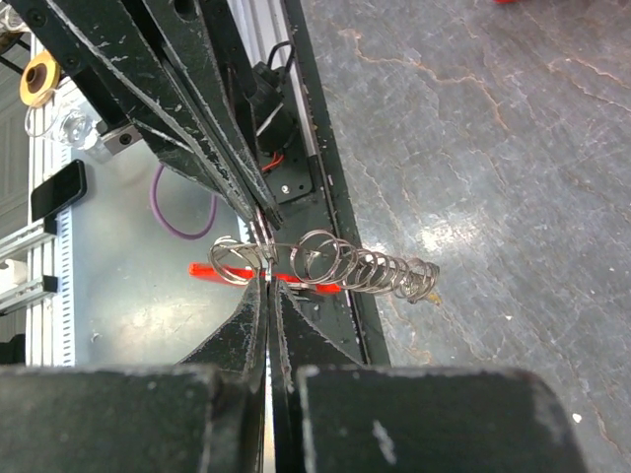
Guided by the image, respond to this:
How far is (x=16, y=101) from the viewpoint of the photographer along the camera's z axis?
7.719ft

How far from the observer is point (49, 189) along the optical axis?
0.742 m

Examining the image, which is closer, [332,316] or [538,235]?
[538,235]

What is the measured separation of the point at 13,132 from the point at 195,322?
8.061ft

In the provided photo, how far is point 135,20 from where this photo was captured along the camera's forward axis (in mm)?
140

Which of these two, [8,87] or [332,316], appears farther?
[8,87]

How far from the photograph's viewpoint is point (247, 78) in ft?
0.660

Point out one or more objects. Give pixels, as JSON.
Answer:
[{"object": "red strap", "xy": [208, 269]}, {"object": "keyring", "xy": [361, 269]}]

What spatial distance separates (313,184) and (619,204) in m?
0.312

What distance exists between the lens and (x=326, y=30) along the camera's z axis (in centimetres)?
59.4

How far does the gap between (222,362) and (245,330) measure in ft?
0.059

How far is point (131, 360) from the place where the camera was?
1.968ft

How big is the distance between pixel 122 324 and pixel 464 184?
51.4cm

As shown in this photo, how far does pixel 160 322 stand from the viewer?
0.594m

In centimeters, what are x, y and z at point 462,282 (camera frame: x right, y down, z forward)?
(15.1, 4.8, 45.6)

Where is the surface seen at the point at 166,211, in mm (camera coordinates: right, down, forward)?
(-230, -39, 636)

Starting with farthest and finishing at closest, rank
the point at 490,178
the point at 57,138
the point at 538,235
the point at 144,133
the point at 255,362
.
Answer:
the point at 57,138
the point at 490,178
the point at 538,235
the point at 144,133
the point at 255,362

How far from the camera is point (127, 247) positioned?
2.138 feet
